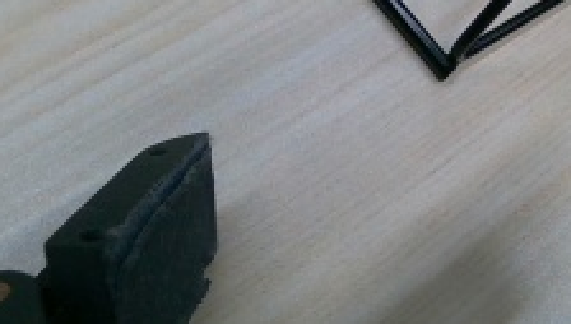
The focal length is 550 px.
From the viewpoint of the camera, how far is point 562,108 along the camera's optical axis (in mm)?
130

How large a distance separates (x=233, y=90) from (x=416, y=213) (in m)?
0.049

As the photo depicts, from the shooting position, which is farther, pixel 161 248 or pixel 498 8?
pixel 498 8

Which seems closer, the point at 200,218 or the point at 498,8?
the point at 200,218

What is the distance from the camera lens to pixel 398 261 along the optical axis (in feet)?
0.377

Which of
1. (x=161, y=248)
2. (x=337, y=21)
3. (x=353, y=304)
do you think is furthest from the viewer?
(x=337, y=21)

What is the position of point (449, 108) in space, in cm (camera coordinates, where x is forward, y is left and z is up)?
(12.8, -4.0, 1.3)

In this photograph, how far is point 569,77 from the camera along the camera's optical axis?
0.437ft

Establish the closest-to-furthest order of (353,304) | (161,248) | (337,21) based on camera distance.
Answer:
(161,248) → (353,304) → (337,21)

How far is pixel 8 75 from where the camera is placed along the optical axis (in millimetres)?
126

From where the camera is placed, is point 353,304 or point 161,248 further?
point 353,304

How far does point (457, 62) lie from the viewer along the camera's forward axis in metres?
0.129

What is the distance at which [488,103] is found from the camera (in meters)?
0.129

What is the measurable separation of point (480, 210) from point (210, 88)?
0.067m

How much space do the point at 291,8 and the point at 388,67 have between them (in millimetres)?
28

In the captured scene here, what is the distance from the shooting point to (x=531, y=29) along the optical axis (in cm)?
13.8

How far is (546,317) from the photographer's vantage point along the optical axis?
111 millimetres

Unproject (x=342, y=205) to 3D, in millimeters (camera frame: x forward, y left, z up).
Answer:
(119, -13, -9)

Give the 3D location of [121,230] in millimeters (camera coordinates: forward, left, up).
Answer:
(67, 18, -8)

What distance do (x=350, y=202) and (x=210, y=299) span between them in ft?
0.112

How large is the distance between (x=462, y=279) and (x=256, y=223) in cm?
4.5

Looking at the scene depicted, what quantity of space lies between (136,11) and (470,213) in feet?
0.294

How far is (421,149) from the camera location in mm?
124
